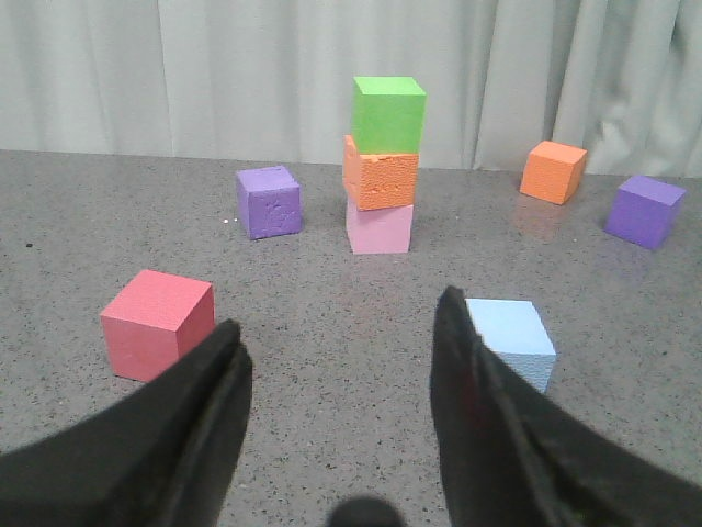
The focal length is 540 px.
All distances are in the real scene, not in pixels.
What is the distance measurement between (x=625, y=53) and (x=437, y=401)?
2.561ft

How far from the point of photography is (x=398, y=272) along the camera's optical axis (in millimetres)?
566

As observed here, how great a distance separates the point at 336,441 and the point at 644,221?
460 mm

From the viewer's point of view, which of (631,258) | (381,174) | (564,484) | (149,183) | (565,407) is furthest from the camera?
(149,183)

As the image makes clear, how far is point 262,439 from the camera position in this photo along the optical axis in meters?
0.38

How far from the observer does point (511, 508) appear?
0.258 ft

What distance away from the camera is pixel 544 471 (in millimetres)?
73

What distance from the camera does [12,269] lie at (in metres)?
0.53

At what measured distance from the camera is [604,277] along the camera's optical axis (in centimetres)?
58.1

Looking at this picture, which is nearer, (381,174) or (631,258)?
(381,174)

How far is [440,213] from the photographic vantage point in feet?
2.25

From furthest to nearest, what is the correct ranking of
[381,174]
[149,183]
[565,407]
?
1. [149,183]
2. [381,174]
3. [565,407]

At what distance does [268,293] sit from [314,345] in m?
0.09

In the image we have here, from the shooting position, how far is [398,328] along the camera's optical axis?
1.611ft

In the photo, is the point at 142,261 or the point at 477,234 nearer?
the point at 142,261

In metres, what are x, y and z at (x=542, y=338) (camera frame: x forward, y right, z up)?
(0.400, 0.141, -0.074)

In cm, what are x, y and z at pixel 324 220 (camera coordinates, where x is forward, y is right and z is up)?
(65.5, -3.4, 2.3)

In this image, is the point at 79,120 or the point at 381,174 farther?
the point at 79,120

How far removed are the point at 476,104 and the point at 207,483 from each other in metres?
0.74

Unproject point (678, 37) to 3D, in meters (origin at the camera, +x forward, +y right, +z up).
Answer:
(0.741, 0.447, 0.275)

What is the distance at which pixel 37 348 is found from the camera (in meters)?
0.44

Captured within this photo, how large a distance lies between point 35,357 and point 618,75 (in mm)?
780

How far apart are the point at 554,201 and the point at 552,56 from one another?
0.20m
